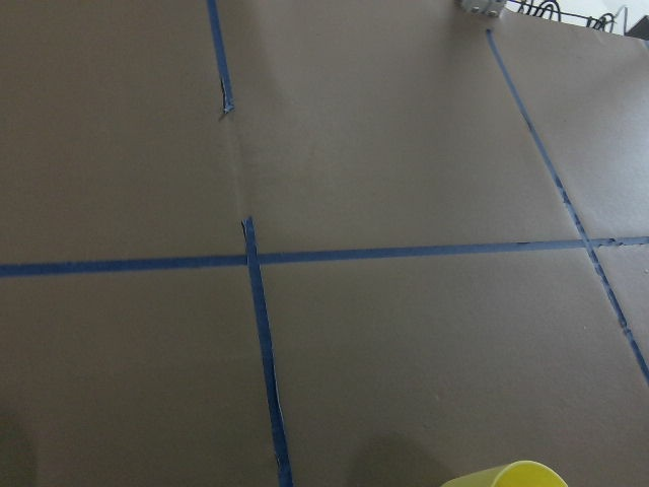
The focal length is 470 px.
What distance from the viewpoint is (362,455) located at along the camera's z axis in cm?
35.5

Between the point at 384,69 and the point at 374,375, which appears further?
the point at 384,69

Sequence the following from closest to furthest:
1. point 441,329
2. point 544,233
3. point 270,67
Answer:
point 441,329
point 270,67
point 544,233

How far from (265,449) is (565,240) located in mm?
411

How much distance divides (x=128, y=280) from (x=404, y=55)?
432 mm

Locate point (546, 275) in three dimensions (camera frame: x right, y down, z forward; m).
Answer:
(0.238, 0.031, 0.508)

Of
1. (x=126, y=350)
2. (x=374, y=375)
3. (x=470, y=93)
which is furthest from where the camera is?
(x=470, y=93)

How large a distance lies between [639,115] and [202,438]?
78.2 cm

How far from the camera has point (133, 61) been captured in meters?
0.442

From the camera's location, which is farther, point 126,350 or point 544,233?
point 544,233

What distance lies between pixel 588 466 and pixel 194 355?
36.0 centimetres

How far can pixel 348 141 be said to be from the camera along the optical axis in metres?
0.492

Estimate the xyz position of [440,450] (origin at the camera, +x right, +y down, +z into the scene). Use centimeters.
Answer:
(9.3, 16.4, 37.8)

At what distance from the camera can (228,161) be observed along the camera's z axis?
42.9 cm

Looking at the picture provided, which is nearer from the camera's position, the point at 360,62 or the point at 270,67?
the point at 270,67

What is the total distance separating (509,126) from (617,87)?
0.944 feet

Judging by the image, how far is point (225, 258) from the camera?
38.7 centimetres

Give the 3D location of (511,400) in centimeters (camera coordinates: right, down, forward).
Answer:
(16.8, 13.8, 42.4)

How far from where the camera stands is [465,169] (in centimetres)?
53.7

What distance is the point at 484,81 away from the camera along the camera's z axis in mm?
623

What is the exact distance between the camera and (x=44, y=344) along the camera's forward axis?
0.313m

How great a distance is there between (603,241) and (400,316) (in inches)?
12.31

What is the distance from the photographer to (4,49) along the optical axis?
0.400 m
